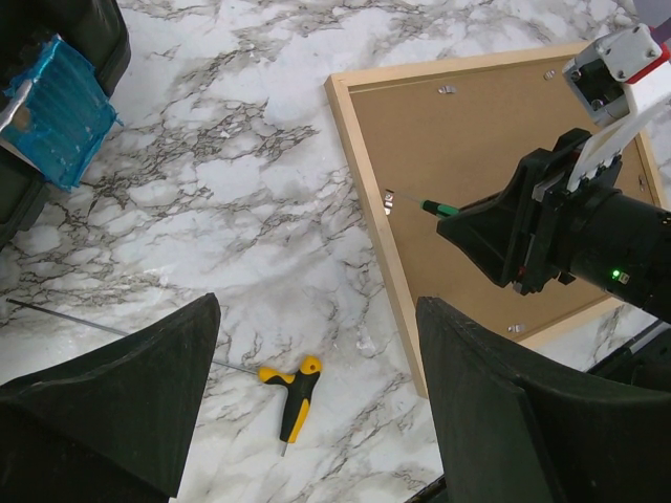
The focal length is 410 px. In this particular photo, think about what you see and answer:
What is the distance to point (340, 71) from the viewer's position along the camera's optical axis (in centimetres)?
42.6

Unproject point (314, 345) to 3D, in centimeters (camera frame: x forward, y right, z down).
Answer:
(39.1, -2.3, 8.4)

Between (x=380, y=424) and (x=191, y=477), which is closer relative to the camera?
(x=191, y=477)

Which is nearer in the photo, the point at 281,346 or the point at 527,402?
the point at 527,402

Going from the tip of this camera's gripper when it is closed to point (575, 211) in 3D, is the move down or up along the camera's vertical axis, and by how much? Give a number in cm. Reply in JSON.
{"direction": "up", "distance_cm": 4.5}

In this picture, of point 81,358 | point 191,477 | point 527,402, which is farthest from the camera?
point 191,477

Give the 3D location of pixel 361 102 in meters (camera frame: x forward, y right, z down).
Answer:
(0.419, 0.023, -0.158)

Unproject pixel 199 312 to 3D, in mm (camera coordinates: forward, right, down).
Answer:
(127, -43, 18)

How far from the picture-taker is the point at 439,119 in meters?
0.450

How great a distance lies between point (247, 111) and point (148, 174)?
0.358 ft

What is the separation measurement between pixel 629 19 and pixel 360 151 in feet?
1.665

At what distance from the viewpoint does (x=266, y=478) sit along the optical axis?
14.37 inches

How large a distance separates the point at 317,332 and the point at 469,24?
1.335ft

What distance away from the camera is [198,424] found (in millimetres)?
350

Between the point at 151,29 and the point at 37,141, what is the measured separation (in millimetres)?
204

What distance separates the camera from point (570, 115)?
52.0cm

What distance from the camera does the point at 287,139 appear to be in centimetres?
40.0

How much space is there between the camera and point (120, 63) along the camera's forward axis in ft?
0.864

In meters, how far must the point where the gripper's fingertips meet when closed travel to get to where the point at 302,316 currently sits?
0.245

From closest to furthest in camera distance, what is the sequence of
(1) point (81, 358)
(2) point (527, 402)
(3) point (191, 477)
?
(2) point (527, 402), (1) point (81, 358), (3) point (191, 477)

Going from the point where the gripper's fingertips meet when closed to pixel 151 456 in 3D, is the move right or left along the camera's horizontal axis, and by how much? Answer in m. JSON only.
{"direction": "left", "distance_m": 0.036}

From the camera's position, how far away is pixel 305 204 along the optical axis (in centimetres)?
40.1

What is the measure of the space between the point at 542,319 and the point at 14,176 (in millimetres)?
498

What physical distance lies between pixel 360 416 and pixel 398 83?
1.132ft

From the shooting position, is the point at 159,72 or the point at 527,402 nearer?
the point at 527,402

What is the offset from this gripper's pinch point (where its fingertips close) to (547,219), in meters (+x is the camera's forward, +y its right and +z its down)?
(0.089, 0.129, -0.040)

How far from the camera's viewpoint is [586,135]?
0.254 metres
